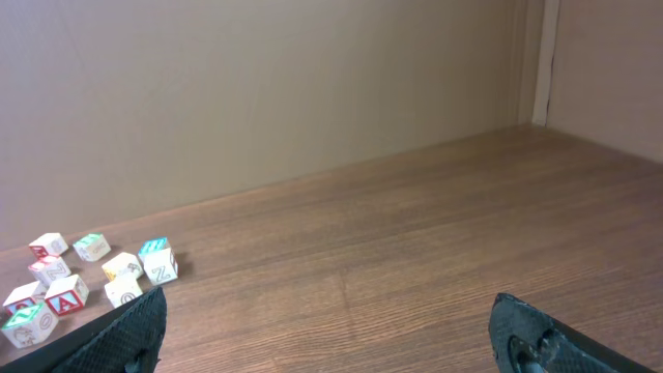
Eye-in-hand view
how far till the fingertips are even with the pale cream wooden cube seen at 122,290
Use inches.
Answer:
8.7 in from the fingertips.
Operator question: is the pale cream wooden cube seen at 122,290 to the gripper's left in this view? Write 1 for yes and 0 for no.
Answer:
1
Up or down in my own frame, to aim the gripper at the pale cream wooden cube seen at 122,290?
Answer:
Go down.
